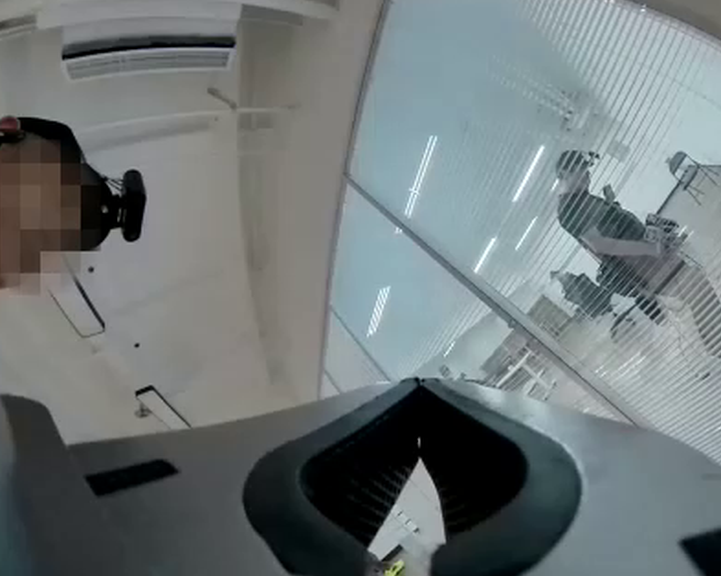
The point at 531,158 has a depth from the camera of 64.3 cm.
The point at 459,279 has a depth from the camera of 100.1 cm.
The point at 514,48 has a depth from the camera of 52.0 cm.
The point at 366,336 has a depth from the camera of 176.9 cm.
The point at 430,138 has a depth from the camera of 88.7 cm.
